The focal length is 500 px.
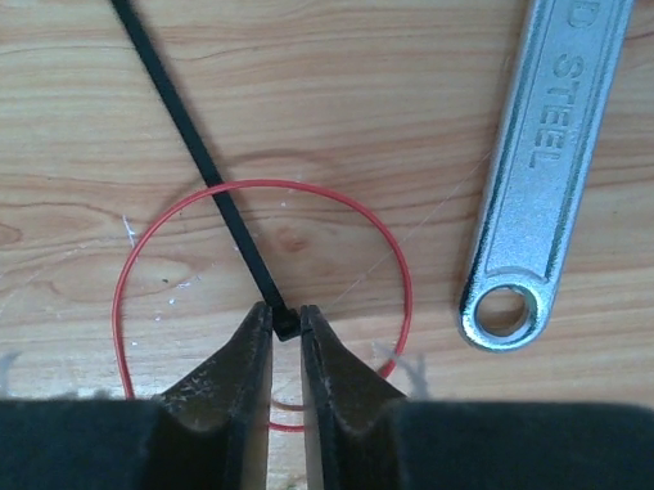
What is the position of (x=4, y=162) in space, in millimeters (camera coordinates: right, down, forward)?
(-92, -24, 136)

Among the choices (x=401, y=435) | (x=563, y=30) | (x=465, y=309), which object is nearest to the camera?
(x=401, y=435)

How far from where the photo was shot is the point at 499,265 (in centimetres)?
14.4

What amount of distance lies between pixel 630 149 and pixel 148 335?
0.149m

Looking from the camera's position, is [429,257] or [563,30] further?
[429,257]

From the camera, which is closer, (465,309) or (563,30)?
(563,30)

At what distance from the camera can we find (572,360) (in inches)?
6.33

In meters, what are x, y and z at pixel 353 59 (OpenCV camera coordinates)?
(0.007, -0.049, 0.132)

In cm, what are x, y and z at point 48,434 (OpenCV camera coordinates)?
(-2.0, 1.4, 3.4)

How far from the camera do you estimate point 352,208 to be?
0.472 feet

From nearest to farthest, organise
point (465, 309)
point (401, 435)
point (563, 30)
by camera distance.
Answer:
1. point (401, 435)
2. point (563, 30)
3. point (465, 309)

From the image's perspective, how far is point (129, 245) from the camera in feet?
0.474

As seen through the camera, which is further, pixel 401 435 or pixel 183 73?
pixel 183 73

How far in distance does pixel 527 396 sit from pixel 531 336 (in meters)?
0.027

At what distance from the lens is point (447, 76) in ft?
0.441

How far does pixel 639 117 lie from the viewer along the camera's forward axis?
0.140m

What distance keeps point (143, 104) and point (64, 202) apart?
0.123 ft

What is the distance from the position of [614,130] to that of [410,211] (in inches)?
2.30

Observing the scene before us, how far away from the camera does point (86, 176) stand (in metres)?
0.138

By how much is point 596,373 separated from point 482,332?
0.143 ft

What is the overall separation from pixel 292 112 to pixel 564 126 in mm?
71

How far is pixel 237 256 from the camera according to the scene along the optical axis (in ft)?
0.481

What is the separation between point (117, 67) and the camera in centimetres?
13.0
